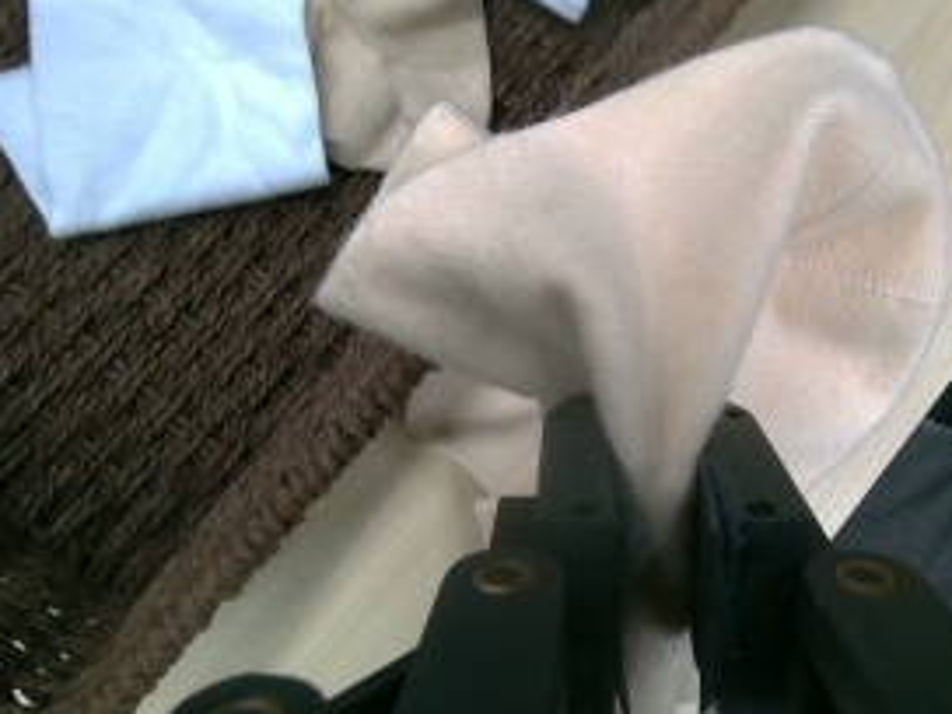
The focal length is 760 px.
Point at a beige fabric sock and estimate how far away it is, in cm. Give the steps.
Position in the image: (397, 40)
Edge pixels: (316, 80), (488, 80)
Size in pixels = 488 - 316 = 172 px
Real size ≈ 5.4 cm
Depth = focal length · real size / size in pixels = 760 · 5.4 / 172 = 23.9 cm
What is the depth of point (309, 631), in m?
0.263
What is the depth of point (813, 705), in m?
0.071
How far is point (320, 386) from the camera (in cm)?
24.5
